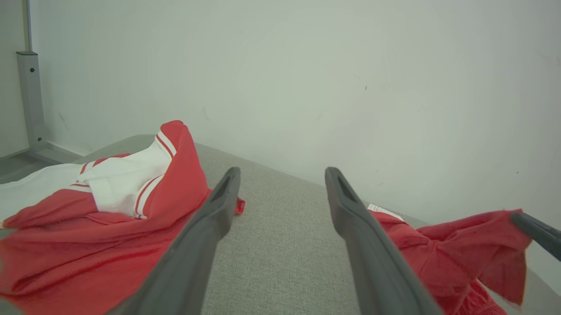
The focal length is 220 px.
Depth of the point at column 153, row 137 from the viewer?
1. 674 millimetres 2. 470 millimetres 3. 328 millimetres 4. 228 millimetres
2. 470 millimetres
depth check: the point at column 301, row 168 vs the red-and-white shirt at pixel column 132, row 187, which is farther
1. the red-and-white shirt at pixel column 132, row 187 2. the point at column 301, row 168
2. the point at column 301, row 168
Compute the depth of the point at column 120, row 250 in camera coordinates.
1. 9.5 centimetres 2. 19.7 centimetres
2. 19.7 centimetres
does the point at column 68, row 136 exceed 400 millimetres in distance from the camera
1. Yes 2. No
1. Yes
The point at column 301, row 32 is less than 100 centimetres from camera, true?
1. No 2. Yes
2. Yes
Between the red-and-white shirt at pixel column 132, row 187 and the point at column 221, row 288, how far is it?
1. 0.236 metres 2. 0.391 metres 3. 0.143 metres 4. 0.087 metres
3. 0.143 metres
